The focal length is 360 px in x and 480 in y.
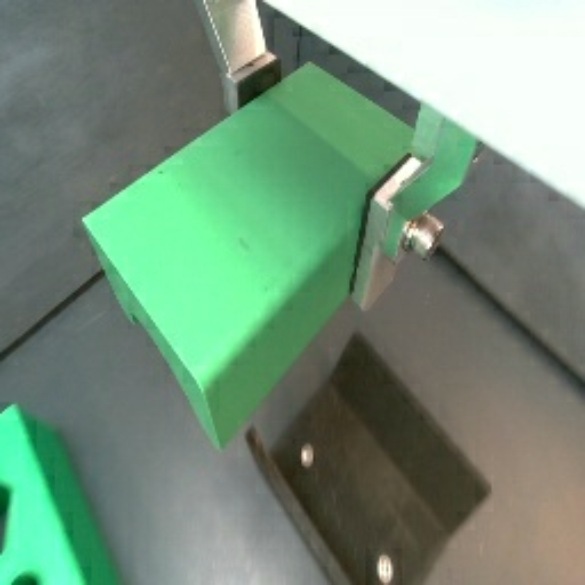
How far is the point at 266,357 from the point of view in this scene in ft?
0.368

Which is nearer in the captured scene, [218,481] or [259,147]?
[259,147]

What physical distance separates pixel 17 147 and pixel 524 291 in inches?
17.44

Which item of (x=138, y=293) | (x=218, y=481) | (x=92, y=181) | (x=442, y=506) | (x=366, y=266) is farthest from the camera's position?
(x=92, y=181)

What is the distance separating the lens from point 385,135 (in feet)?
0.460

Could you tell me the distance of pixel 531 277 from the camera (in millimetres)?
298

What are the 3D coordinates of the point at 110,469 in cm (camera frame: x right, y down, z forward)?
(-13.8, 10.3, 28.0)

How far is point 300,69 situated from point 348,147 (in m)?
0.045

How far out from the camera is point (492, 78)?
61mm

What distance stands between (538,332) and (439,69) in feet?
0.980

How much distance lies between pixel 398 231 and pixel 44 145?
327 millimetres

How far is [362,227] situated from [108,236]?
85 mm

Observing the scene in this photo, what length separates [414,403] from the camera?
255mm

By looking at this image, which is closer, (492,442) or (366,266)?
(366,266)

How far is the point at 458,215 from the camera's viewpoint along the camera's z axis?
1.071 ft

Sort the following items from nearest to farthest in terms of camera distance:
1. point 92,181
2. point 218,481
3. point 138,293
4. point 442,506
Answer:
point 138,293 < point 442,506 < point 218,481 < point 92,181

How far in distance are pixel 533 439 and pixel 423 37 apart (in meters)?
0.293

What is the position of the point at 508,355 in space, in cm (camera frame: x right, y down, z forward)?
(19.0, 3.9, 30.3)

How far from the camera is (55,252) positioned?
32.6 centimetres

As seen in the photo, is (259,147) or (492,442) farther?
(492,442)

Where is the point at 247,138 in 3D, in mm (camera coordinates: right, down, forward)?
(-15, -45, 138)

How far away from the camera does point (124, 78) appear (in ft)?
1.099

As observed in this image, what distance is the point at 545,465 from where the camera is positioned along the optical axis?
26.8 centimetres
